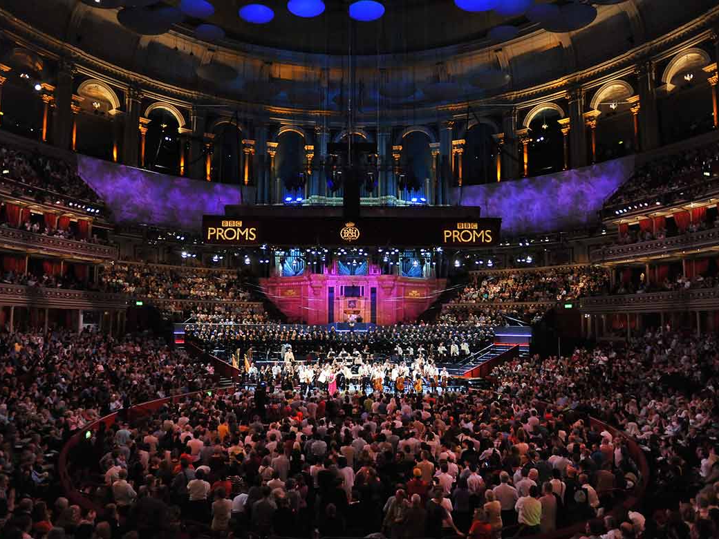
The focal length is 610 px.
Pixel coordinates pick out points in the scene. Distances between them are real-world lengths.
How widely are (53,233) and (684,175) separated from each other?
35.6 metres

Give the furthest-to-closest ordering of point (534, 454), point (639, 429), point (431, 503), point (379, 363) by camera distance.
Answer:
point (379, 363), point (639, 429), point (534, 454), point (431, 503)

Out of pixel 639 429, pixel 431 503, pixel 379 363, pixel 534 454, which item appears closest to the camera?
pixel 431 503

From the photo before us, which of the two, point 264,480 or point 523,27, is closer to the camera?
point 264,480

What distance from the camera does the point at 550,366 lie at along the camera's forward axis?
97.8 feet

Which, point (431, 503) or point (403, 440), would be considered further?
point (403, 440)

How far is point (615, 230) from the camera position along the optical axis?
131ft

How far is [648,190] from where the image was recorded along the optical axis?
36.7m

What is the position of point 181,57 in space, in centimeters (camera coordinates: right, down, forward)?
(-1350, -1612, 4574)

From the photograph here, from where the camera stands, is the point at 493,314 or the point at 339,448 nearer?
the point at 339,448

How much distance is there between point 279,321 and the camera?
42228 mm

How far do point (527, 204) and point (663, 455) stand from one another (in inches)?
1291

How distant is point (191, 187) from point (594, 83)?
3024 cm

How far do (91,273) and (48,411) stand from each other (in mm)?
23161

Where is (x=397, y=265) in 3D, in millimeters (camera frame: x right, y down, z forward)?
(2875, -286, 45919)

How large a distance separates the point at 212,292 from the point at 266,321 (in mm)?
4728

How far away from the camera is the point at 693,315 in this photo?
33460mm

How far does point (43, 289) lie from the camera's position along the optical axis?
103 feet

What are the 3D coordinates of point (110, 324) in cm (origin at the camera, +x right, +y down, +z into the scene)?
(-1547, 341, 3731)

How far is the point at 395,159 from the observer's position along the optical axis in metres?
48.8

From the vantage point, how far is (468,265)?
4784 cm

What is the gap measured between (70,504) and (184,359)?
70.6ft

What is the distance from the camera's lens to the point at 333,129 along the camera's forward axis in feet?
166
